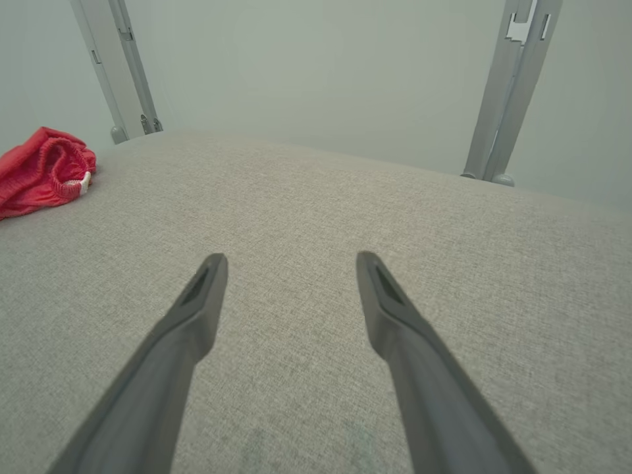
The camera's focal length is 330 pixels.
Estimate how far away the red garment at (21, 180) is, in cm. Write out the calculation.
True span: about 7.4 cm
Edges: (2, 155), (42, 209)
Span in pixels = sqrt((42 - 2)^2 + (209 - 155)^2) = 67 px
Distance from the camera = focal length * true span / span in pixels = 330 * 7.4 / 67 = 36.4 cm
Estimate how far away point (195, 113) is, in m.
0.996
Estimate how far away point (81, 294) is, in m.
0.254
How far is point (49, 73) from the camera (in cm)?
84.7
